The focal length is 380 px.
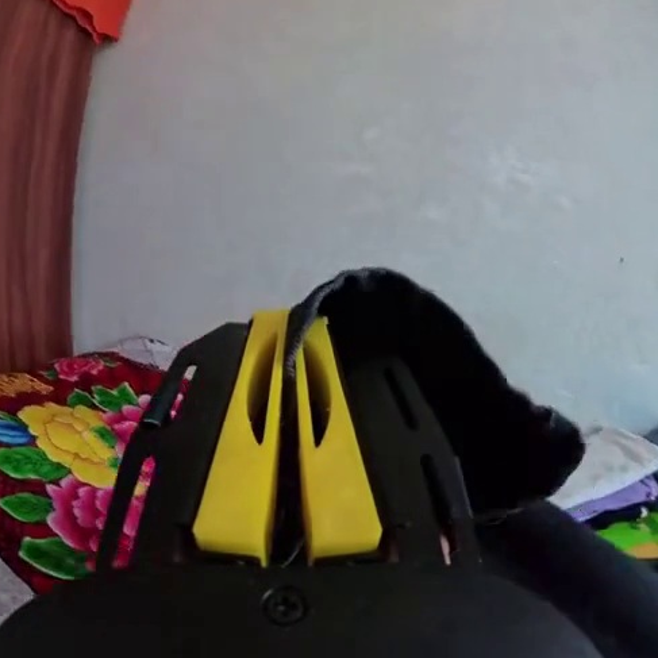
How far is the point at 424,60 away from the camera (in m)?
0.82

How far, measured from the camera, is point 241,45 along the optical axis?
0.83 meters

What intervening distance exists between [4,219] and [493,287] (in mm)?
1230

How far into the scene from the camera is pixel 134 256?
0.96 meters

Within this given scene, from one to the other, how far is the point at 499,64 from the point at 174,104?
2.908ft

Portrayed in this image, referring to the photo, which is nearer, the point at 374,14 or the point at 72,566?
the point at 72,566

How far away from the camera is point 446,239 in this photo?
0.92 meters

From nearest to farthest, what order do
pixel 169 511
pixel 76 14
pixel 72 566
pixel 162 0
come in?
pixel 169 511 < pixel 72 566 < pixel 76 14 < pixel 162 0

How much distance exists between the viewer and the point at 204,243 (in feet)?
3.10

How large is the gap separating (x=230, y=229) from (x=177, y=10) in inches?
27.69

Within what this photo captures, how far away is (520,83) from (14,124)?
1291 millimetres

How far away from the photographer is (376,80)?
840 mm

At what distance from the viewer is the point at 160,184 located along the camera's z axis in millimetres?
916

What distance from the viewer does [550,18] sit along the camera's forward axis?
29.74 inches

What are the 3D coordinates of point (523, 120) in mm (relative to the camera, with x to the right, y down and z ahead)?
(524, -532, 842)

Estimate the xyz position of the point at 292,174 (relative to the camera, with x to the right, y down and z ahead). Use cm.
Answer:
(-8.7, -38.5, 90.2)

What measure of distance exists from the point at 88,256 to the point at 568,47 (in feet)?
4.99

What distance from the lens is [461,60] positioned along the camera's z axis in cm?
81.4

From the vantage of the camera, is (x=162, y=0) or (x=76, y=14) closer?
(x=76, y=14)

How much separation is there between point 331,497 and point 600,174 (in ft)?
3.87

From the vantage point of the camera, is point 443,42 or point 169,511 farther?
point 443,42

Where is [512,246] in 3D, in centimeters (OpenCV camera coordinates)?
(48.1, -20.7, 92.0)

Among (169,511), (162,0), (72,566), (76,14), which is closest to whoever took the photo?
(169,511)
